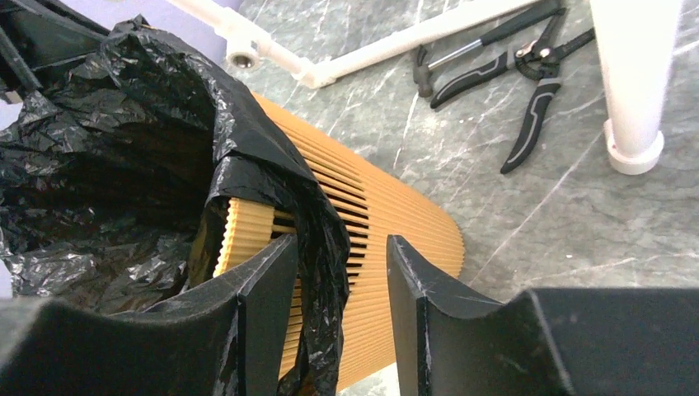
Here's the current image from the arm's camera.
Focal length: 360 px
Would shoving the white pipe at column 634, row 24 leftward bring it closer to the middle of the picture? yes
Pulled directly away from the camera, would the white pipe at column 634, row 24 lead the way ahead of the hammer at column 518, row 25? no
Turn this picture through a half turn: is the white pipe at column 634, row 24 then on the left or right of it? left
